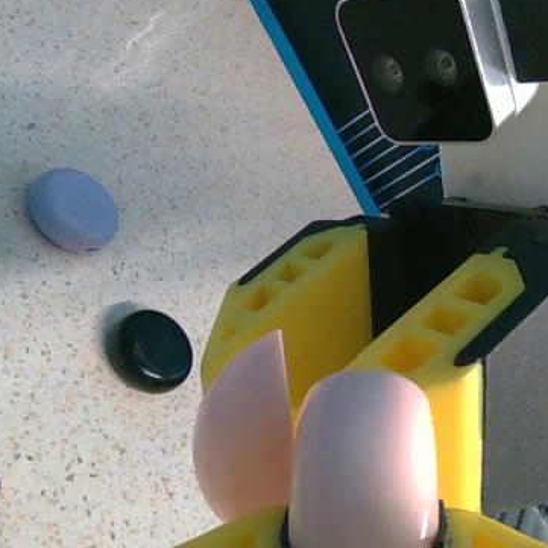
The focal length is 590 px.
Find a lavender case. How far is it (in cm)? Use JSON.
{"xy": [73, 210], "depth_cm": 32.0}
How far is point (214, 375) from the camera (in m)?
0.134
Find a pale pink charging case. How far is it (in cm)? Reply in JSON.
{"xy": [366, 495], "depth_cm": 7.4}
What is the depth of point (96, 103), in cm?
39.9
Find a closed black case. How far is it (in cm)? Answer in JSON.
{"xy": [151, 349], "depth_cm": 32.5}
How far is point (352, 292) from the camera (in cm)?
16.6
